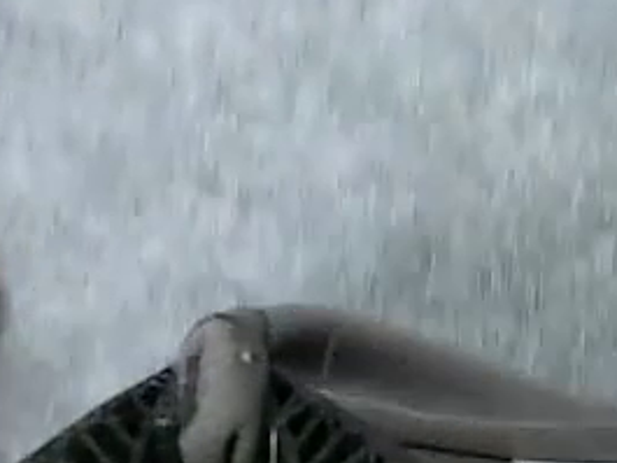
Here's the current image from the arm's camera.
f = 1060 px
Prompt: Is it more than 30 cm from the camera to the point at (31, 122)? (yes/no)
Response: no

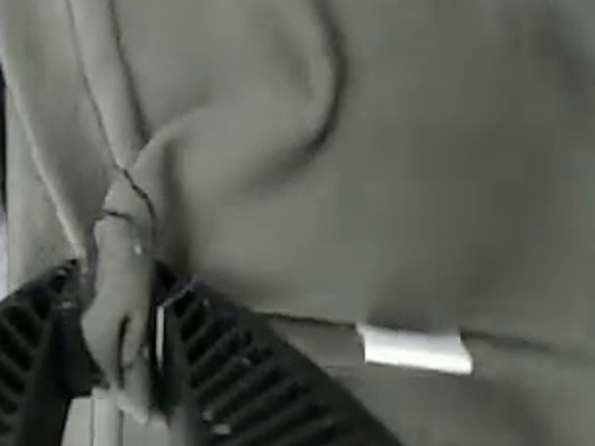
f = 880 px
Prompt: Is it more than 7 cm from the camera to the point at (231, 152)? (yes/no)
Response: yes

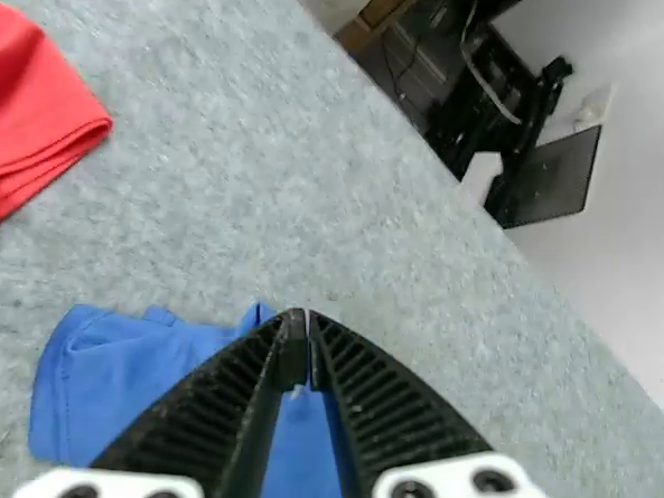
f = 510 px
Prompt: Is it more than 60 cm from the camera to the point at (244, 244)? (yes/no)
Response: no

